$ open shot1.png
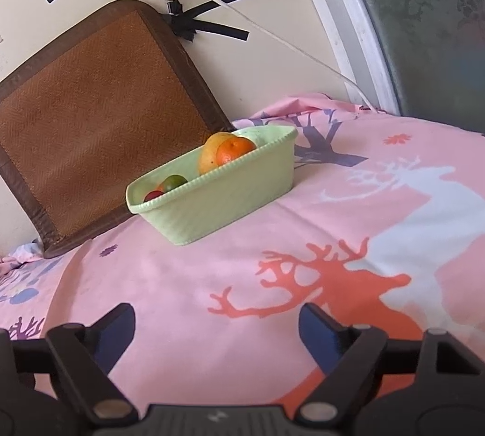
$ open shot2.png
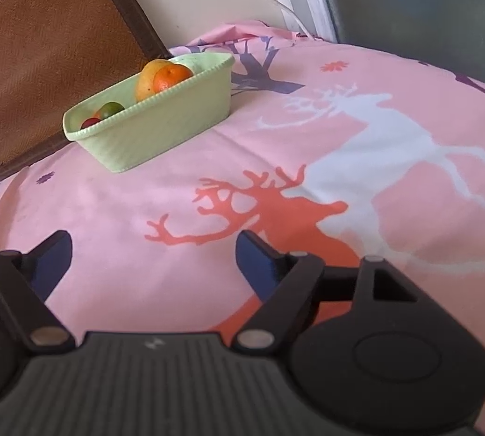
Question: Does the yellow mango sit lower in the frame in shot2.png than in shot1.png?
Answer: no

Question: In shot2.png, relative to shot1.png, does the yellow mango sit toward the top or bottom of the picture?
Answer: top

